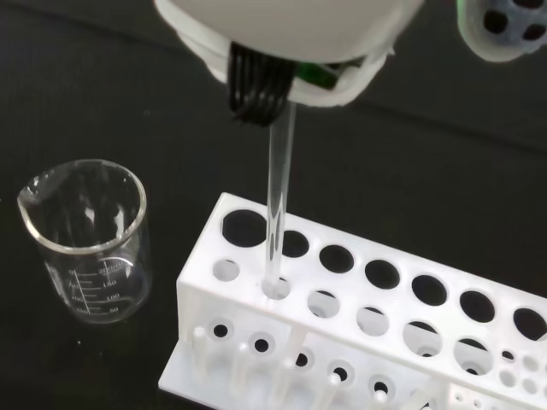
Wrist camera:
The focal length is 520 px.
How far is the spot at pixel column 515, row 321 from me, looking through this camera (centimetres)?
31.1 cm

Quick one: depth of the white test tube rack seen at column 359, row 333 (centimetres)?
28.5 cm

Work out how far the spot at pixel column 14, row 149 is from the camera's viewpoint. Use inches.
17.7 in

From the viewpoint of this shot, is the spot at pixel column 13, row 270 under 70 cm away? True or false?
true

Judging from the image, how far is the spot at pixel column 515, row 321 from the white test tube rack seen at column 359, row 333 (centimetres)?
10.0 cm

